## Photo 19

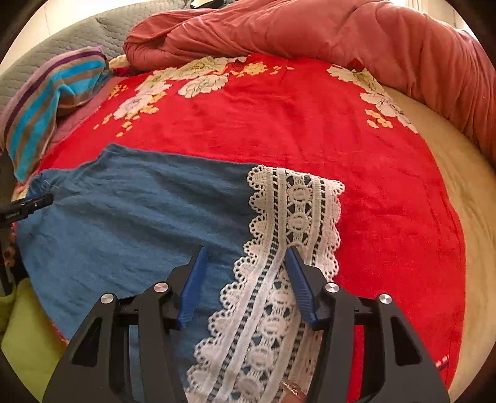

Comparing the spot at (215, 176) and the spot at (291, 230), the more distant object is the spot at (215, 176).
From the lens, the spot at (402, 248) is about 100mm away.
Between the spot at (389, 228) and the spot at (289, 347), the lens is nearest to the spot at (289, 347).
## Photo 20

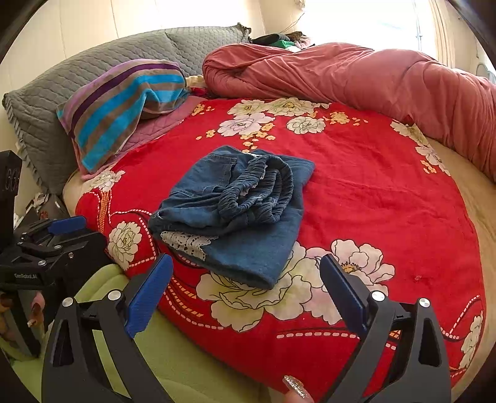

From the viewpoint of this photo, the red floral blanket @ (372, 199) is 247mm away.
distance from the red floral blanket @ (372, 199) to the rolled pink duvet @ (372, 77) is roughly 497mm
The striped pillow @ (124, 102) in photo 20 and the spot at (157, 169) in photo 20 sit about 381mm from each other.
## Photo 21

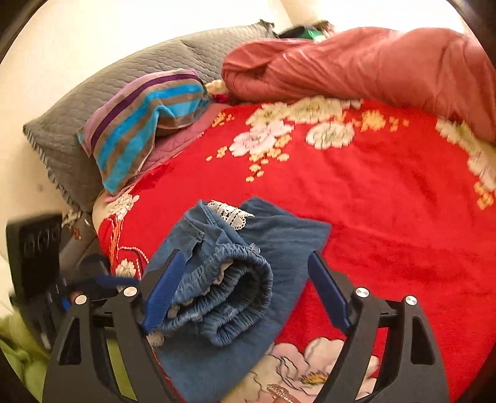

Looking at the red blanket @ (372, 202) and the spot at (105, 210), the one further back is the spot at (105, 210).
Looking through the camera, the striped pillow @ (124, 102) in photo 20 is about 525mm away.
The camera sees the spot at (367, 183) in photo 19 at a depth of 142mm.
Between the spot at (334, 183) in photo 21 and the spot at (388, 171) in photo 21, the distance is 97mm.
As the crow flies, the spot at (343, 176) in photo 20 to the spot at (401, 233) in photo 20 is 146mm.
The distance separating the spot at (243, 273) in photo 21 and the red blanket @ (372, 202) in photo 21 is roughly 190mm.
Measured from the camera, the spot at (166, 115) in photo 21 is 604mm away.
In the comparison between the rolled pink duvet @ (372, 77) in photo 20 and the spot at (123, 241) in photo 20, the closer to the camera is the spot at (123, 241) in photo 20.
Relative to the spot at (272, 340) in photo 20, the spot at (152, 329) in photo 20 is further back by 40mm.
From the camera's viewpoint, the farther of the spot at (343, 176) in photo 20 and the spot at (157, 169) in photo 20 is the spot at (157, 169) in photo 20.
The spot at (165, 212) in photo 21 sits 373mm from the camera.
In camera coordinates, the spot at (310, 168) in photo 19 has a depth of 164mm.
